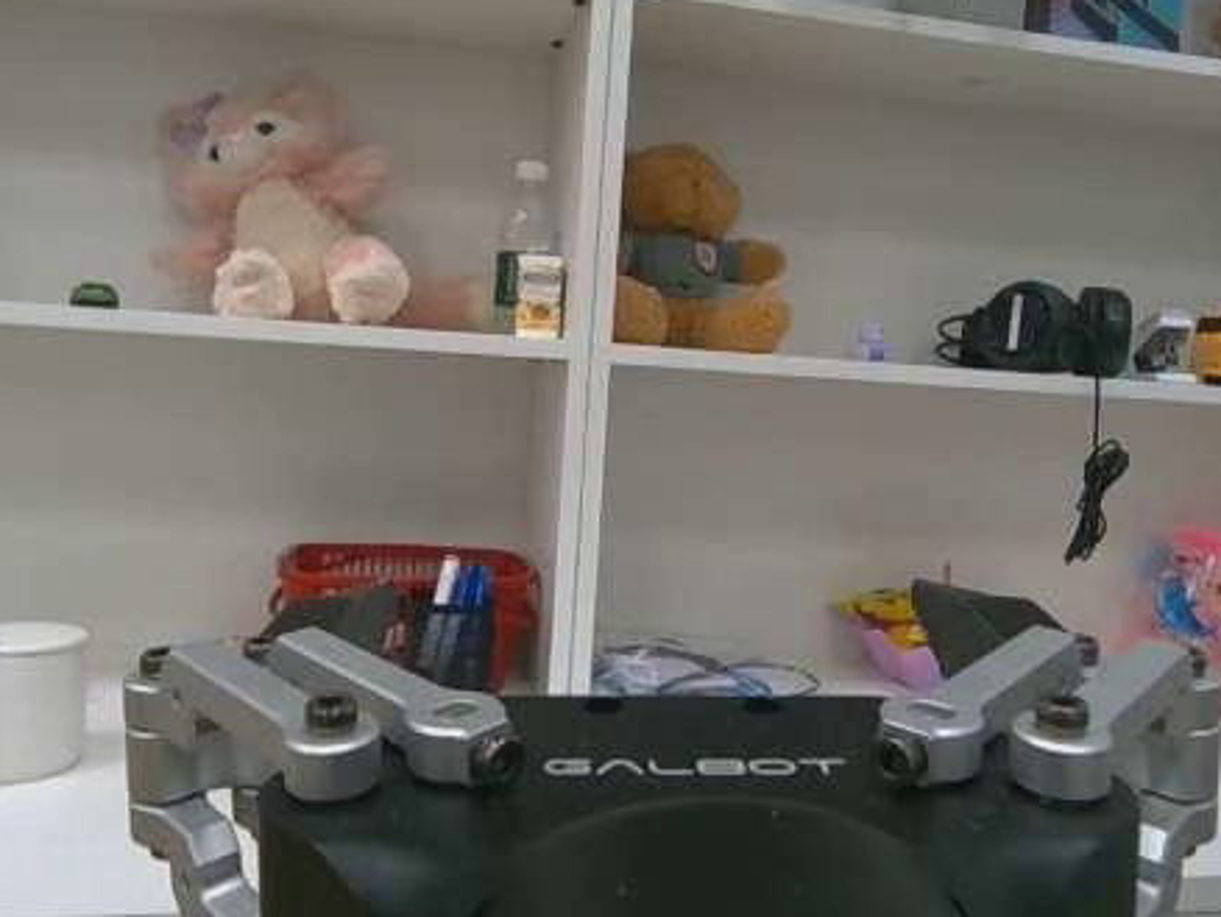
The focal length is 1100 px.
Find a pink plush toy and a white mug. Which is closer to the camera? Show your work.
Pink plush toy: pixel (285, 213), depth ≈ 106.5 cm
White mug: pixel (12, 703), depth ≈ 76.6 cm
Compare the depths: 76.6 < 106.5
Closer: white mug
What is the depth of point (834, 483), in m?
1.311
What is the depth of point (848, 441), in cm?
131.4
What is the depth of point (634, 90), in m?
1.252
